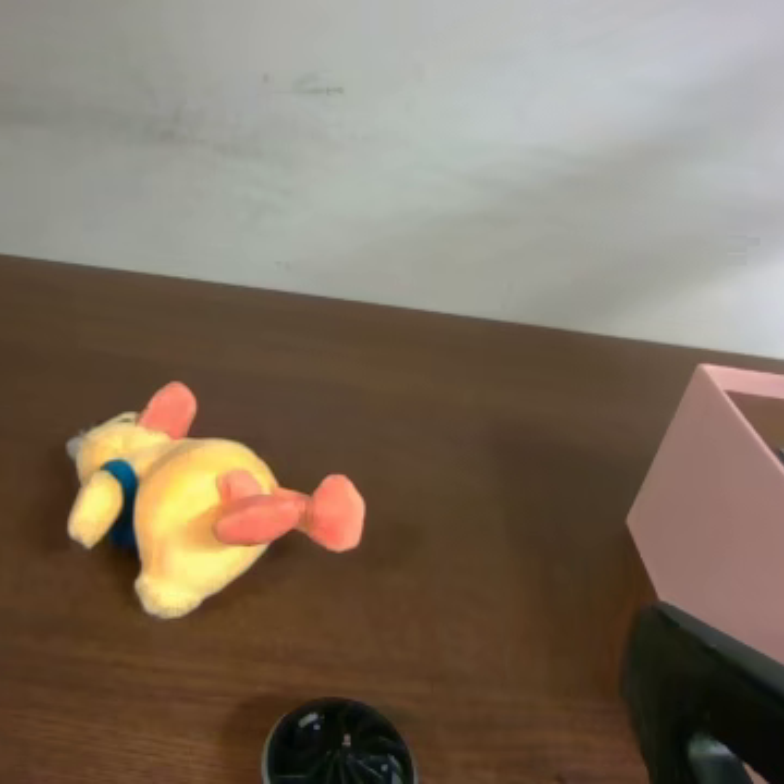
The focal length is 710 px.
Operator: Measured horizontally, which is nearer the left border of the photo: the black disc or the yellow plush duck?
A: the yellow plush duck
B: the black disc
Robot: A
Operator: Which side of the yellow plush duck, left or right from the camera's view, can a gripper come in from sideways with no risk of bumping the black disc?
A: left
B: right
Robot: A
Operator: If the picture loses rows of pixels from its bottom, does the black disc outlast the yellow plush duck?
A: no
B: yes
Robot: A
